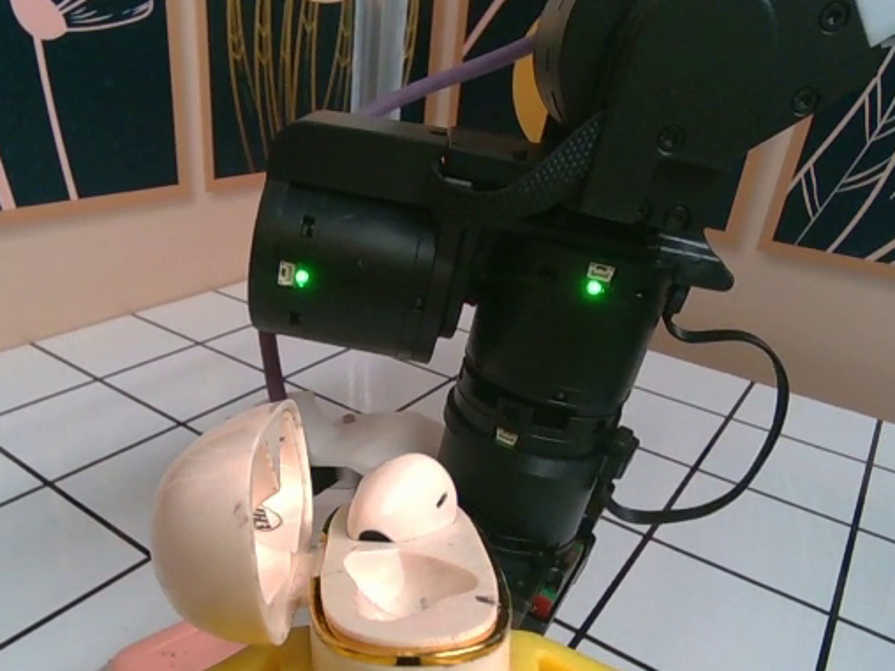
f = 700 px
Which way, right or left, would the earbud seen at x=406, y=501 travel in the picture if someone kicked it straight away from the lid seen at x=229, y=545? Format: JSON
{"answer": "right"}
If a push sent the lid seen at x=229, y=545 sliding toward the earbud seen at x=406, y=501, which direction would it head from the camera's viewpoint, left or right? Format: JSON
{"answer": "right"}
